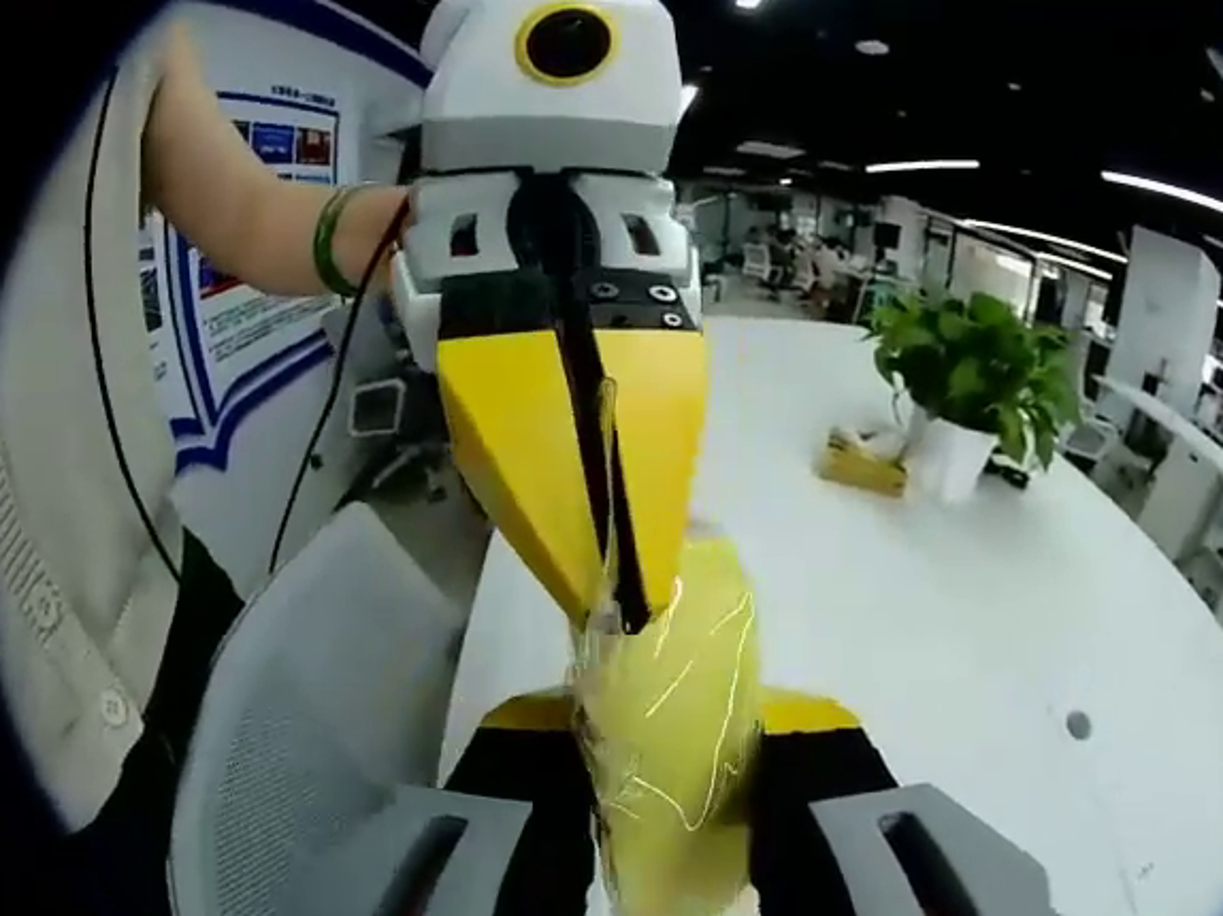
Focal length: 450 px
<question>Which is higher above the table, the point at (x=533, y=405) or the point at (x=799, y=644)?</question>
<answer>The point at (x=533, y=405).</answer>
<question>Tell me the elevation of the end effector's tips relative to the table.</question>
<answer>223 millimetres.</answer>
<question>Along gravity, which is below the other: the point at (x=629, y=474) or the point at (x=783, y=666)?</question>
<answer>The point at (x=783, y=666).</answer>
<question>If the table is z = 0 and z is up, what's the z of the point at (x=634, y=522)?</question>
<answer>301 millimetres.</answer>
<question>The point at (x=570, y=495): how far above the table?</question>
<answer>304 millimetres.</answer>
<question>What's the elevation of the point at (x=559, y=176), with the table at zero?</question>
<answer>357 millimetres.</answer>
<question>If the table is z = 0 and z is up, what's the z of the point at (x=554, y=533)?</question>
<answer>301 millimetres.</answer>
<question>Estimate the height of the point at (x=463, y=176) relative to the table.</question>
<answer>360 millimetres.</answer>
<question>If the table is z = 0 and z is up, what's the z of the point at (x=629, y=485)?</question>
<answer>304 millimetres.</answer>
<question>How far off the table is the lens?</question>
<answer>338 millimetres.</answer>
